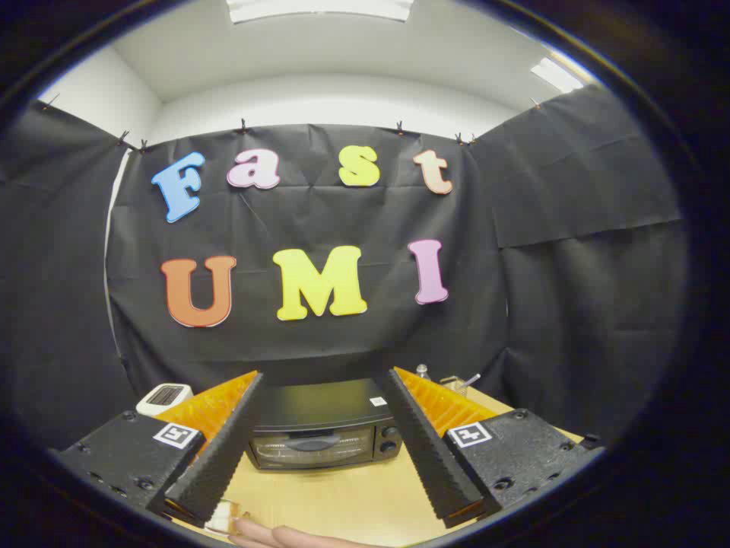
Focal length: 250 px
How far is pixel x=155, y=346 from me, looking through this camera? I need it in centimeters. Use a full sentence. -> The estimated depth of pixel x=155, y=346 from the camera is 66.0 centimeters.
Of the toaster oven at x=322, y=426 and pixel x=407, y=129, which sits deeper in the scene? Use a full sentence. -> Of the toaster oven at x=322, y=426 and pixel x=407, y=129, the more remote from the camera is pixel x=407, y=129.
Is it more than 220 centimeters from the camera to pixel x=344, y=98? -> no
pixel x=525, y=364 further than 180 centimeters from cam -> no
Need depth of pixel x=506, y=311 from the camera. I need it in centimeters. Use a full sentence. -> Judging by eye, pixel x=506, y=311 is 107.8 centimeters from the camera.
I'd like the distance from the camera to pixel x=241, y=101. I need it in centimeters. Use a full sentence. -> The camera sees pixel x=241, y=101 at a depth of 90.2 centimeters.
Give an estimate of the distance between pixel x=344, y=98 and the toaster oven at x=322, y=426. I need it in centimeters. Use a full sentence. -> The vector from pixel x=344, y=98 to the toaster oven at x=322, y=426 has a length of 161.9 centimeters.
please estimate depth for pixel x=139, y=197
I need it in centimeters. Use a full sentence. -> Pixel x=139, y=197 appears at a camera distance of 69.6 centimeters.
